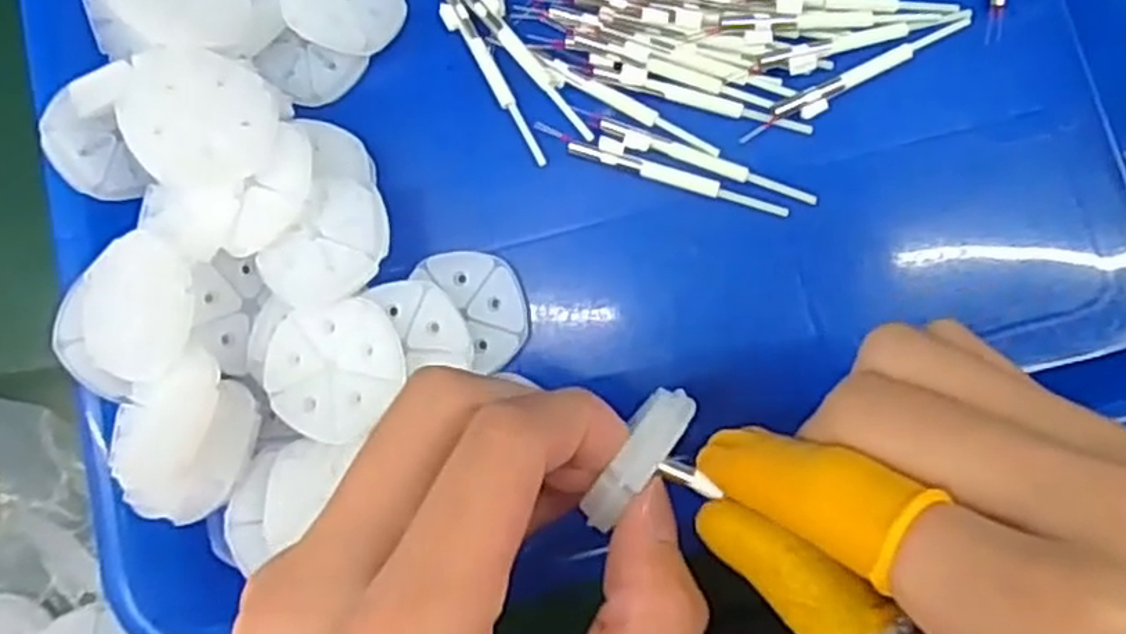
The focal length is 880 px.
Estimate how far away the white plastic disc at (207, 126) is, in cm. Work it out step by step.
Edge pixels: (115, 117), (281, 117)
Real span ≈ 4.5 cm
Span in pixels = 281 − 115 = 166 px
Distance from the camera = focal length × real span ÷ span in pixels = 880 × 4.5 ÷ 166 = 23.9 cm
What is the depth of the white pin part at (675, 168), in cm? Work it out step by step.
Edge pixels: (565, 140), (790, 214)
Real span ≈ 7.3 cm
Span in pixels = √((790 − 565)² + (214 − 140)²) = 237 px
Distance from the camera = focal length × real span ÷ span in pixels = 880 × 7.3 ÷ 237 = 27.1 cm
